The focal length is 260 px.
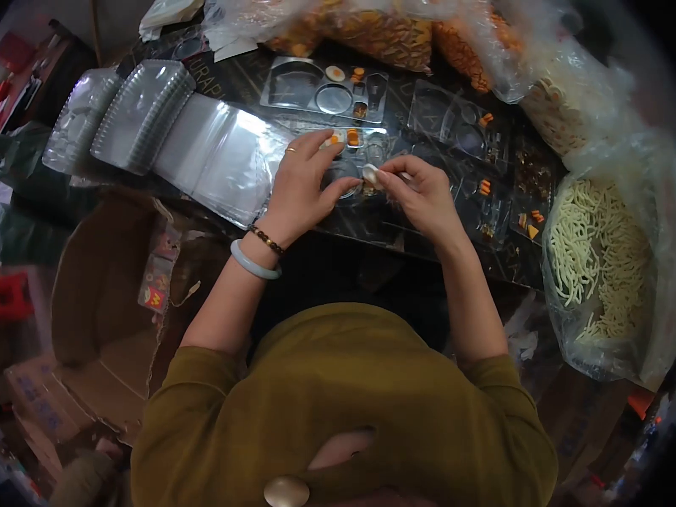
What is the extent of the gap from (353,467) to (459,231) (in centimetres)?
25.7

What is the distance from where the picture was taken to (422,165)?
0.264 metres

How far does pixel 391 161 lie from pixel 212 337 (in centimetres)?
30.3

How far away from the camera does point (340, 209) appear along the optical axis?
0.380 metres

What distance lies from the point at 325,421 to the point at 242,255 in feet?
0.653

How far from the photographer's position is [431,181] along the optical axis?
26.2 cm

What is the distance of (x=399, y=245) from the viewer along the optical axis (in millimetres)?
385

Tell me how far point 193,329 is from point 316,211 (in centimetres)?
21.5

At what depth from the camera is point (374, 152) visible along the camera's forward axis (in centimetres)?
37.9

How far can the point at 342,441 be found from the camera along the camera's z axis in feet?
0.522

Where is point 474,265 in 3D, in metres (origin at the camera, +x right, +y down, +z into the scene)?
(0.165, 0.014, 0.280)

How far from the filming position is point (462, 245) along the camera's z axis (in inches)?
10.73

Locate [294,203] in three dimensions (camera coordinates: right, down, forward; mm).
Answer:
(-48, -55, 278)

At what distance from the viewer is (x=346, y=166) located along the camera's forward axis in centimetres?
37.8

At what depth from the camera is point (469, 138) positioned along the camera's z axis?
1.255ft

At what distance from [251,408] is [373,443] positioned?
103mm

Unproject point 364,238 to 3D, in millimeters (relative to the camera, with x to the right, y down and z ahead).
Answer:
(39, -22, 383)

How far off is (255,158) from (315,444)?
37.8cm
